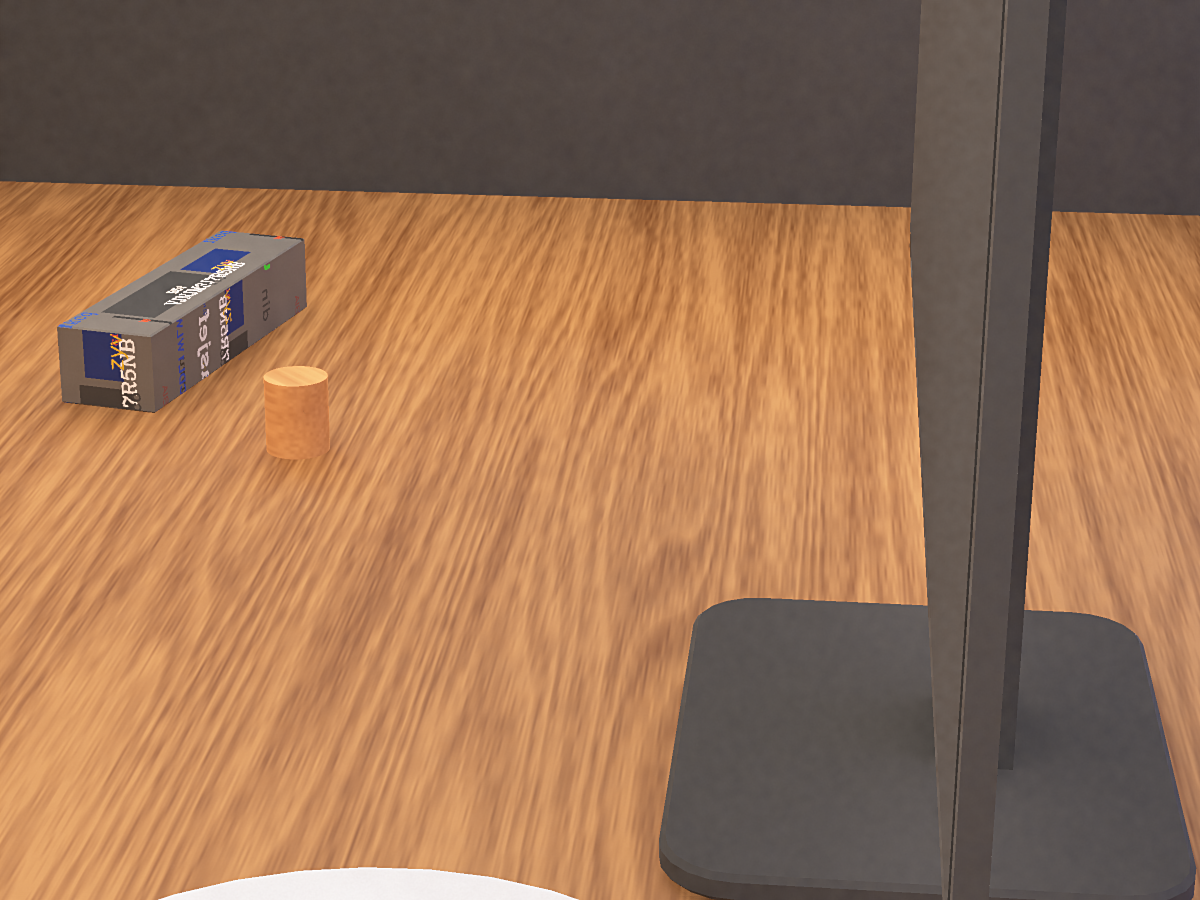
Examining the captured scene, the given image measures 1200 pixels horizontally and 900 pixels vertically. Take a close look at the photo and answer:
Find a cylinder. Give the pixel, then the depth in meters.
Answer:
(296,412), 1.163 meters

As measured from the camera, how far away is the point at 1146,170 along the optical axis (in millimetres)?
1576

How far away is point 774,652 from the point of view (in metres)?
0.954

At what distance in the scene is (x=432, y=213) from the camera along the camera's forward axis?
1575 mm

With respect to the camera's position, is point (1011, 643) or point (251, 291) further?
point (251, 291)

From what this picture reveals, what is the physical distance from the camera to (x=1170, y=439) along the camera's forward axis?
1.204 m

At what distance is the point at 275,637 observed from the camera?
3.240ft

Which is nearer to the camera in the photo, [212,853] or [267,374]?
[212,853]

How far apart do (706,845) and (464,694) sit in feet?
0.507

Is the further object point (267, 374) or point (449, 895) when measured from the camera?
point (267, 374)

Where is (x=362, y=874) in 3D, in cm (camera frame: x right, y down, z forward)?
(-7.1, 12.7, 77.0)

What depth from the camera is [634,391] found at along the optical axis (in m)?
1.263

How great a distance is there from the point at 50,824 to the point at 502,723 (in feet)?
0.543

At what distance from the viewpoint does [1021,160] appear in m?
0.510

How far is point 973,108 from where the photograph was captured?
0.610 meters

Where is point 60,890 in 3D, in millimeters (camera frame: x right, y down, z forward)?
(-170, 139, 807)

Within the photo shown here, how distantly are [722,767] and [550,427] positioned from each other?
37.1 centimetres

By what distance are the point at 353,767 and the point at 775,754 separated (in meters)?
0.146
